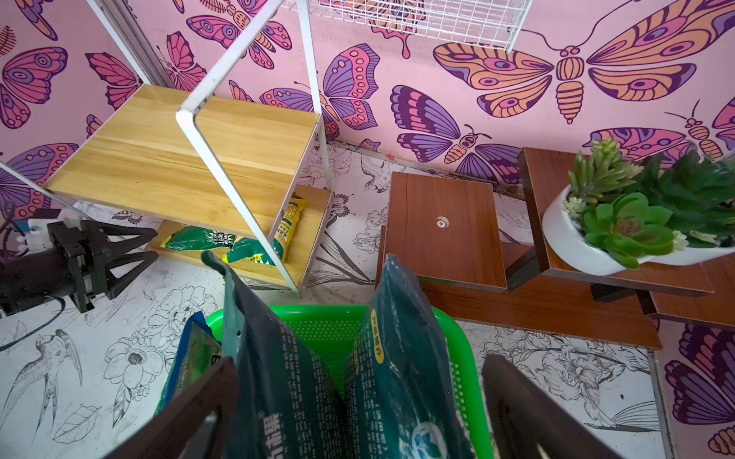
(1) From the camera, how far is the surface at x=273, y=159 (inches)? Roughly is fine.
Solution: approx. 13in
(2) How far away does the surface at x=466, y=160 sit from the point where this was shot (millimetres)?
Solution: approx. 591mm
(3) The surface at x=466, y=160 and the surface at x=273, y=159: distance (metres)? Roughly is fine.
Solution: approx. 0.44m
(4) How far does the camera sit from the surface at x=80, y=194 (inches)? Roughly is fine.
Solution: approx. 12in
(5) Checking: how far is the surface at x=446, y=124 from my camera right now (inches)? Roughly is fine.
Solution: approx. 21in
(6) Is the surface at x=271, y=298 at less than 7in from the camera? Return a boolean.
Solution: false
